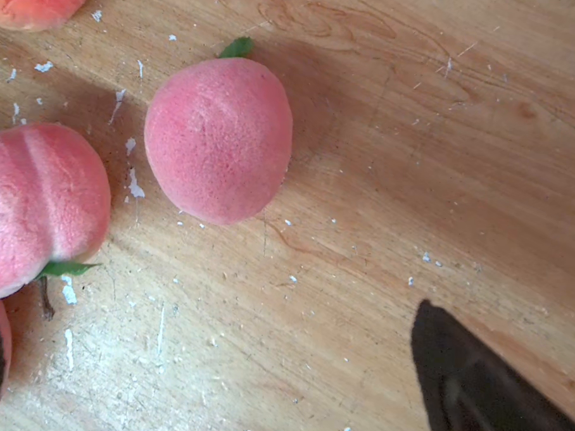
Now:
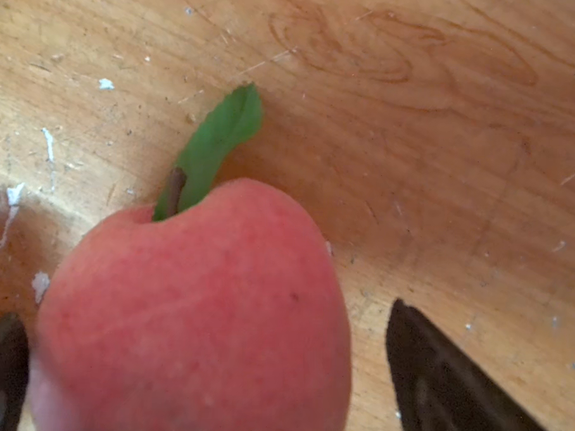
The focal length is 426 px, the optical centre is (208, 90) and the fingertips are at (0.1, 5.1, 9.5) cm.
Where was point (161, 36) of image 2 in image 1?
[202, 14]
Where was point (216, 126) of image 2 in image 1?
[229, 51]
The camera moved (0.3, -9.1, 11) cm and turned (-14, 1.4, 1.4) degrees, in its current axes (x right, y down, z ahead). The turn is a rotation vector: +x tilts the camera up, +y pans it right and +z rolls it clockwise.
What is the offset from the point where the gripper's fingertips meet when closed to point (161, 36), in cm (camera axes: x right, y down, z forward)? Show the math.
Match in image 1: (202, 14)
Lens distortion: small
Corrected for the turn = (202, 14) rotated by (14, -1.4, -1.4) degrees = (187, -100)
Shift in y = -100 - 36 = -136 px
Pixels from centre = -100 - 90 = -190 px
Depth = (focal length * move down - pixels from centre * move ahead) / shift = (426 * (-9.1) - (-190) * 11) / (-136) = (-3876.6 - (-2090)) / (-136) = -1786.6 / (-136) = 13.1 cm
Right of the camera = (x - centre x) * depth / focal length = (161 - 208) * 13.1 / 426 = -1.4 cm
Down from the camera = (y - centre y) * depth / focal length = (36 - 90) * 13.1 / 426 = -1.7 cm
Offset = (right, down, depth) - fingertips = (-1.4, -1.7, 13.1) - (0.1, 5.1, 9.5) = (-1.5, -6.8, 3.6) cm
Between the fingers? no
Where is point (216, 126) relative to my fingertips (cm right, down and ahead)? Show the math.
Match in image 1: (229, 51)
Lens distortion: small
Corrected for the turn = (229, 51) rotated by (14, -1.4, -1.4) degrees = (217, -59)
Shift in y = -59 - 126 = -185 px
Pixels from centre = -59 - 90 = -149 px
Depth = (focal length * move down - pixels from centre * move ahead) / shift = (426 * (-9.1) - (-149) * 11) / (-185) = (-3876.6 - (-1639)) / (-185) = -2237.6 / (-185) = 12.1 cm
Right of the camera = (x - centre x) * depth / focal length = (216 - 208) * 12.1 / 426 = 0.2 cm
Down from the camera = (y - centre y) * depth / focal length = (126 - 90) * 12.1 / 426 = 1.0 cm
Offset = (right, down, depth) - fingertips = (0.2, 1.0, 12.1) - (0.1, 5.1, 9.5) = (0.1, -4.1, 2.6) cm
Between the fingers? no
